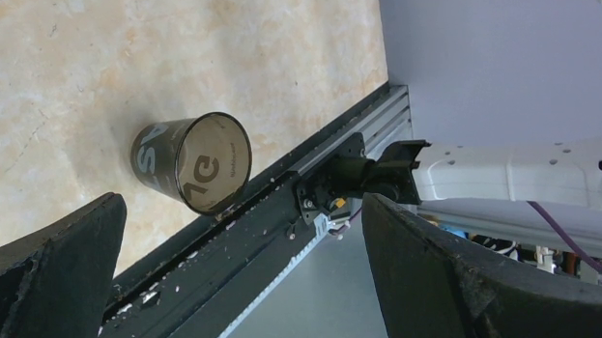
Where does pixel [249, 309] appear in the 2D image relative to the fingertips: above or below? below
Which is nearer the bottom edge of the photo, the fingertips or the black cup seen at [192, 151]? the fingertips
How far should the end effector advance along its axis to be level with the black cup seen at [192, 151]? approximately 19.0 cm
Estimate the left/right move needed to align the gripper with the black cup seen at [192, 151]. 4.9 cm to the left
